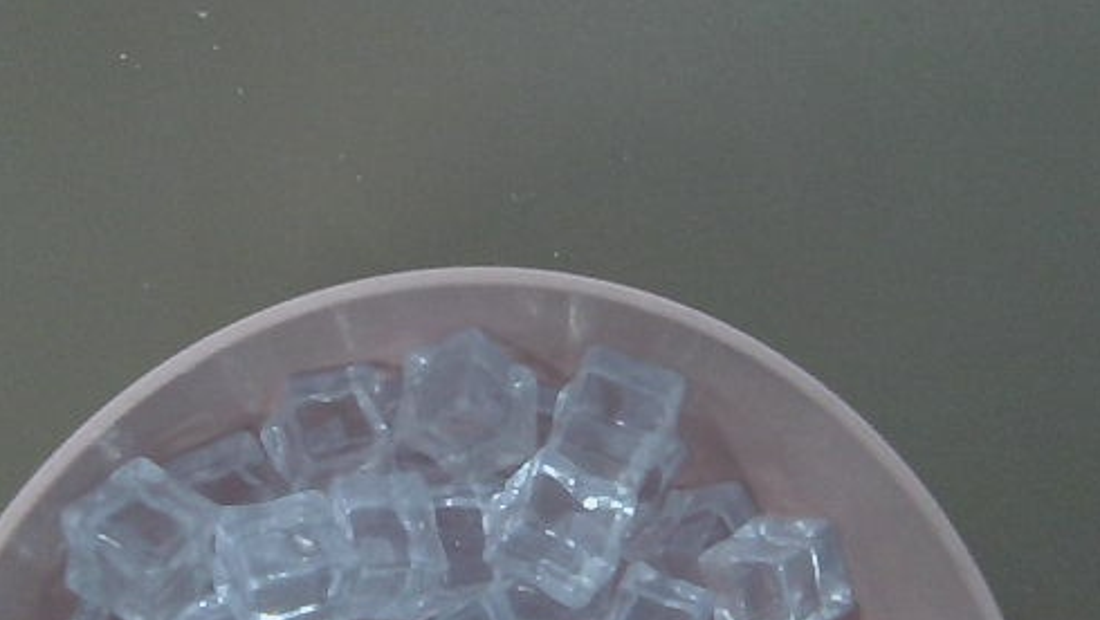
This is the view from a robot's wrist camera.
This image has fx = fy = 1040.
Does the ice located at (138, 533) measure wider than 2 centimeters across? yes
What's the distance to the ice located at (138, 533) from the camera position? 20.0 centimeters
